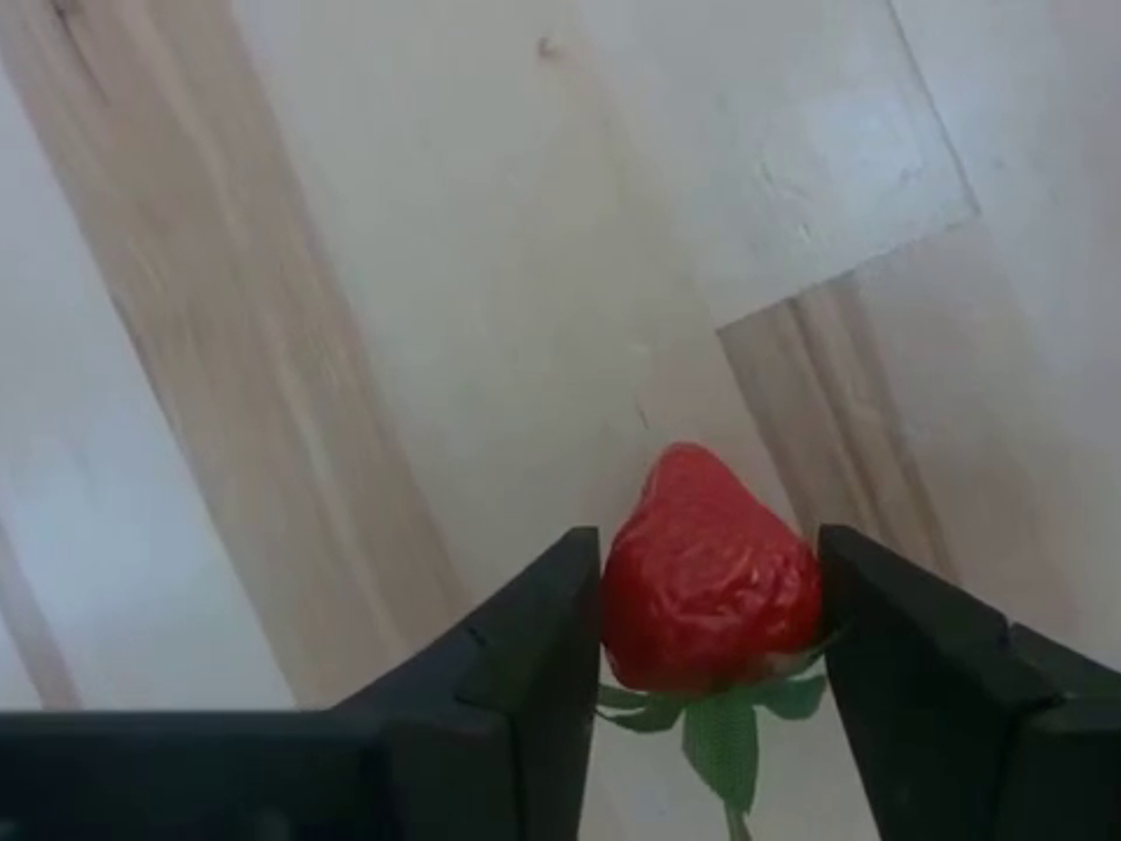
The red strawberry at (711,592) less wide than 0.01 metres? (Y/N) N.
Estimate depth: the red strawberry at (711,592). 9.1 centimetres.
